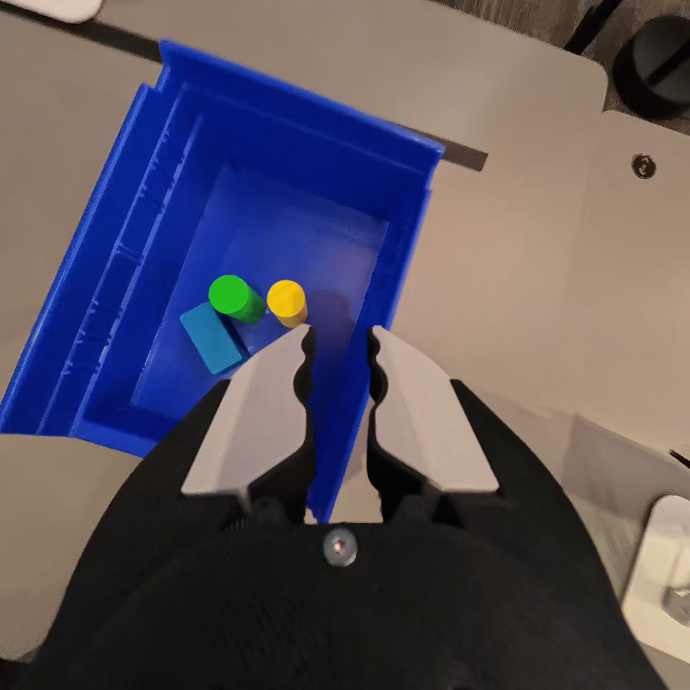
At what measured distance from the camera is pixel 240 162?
29.2 centimetres

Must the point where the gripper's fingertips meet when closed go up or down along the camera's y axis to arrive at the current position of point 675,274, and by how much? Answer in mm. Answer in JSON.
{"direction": "up", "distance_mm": 84}

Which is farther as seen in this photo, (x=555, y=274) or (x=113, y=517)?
(x=555, y=274)

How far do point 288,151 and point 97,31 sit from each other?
25.7cm

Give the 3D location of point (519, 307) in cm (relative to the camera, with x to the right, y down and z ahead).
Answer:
(19.2, -4.2, 31.8)

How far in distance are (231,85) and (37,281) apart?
0.842 ft

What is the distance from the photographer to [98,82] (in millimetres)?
295

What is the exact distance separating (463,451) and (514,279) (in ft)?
1.021

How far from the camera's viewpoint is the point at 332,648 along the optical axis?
0.131 ft

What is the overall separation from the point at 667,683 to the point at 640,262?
0.490m

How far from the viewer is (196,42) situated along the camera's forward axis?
1.006 ft

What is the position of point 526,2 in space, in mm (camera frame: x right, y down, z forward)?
(735, -1390, 1174)

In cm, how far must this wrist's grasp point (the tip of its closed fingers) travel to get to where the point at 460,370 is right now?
20.7

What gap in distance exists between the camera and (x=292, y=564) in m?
0.048

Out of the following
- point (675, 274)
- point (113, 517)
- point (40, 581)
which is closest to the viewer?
point (113, 517)

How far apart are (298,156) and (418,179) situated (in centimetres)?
11.0

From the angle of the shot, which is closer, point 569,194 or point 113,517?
point 113,517

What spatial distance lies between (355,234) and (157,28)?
0.299 m

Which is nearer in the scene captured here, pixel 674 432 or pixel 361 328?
pixel 361 328

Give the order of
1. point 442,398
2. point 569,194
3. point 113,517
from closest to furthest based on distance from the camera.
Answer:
point 113,517
point 442,398
point 569,194

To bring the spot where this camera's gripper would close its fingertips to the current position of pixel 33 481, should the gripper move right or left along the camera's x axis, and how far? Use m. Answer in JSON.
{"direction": "left", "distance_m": 0.285}

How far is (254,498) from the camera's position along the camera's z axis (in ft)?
0.208

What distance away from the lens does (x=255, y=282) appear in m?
0.294

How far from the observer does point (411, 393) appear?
0.293ft

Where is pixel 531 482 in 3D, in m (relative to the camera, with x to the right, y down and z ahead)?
(0.042, 0.031, 0.065)

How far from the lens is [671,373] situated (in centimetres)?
35.9

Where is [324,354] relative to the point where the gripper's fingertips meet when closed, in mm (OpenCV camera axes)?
(-20, 17, 150)
